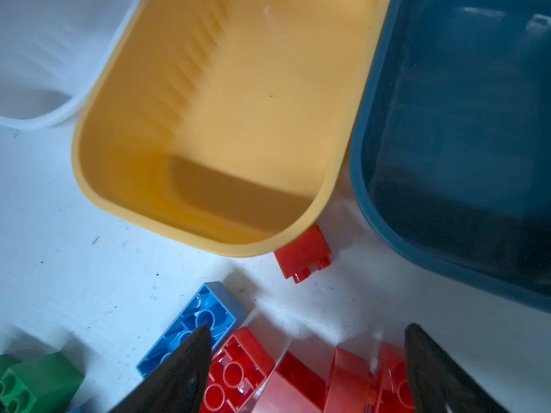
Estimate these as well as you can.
gripper-frame up/down to the red legos located at (237,371) ... down by 6 centimeters
distance from camera to the red legos located at (237,371) ... 14 centimeters
side offset the red legos located at (237,371) ... left by 4 centimeters
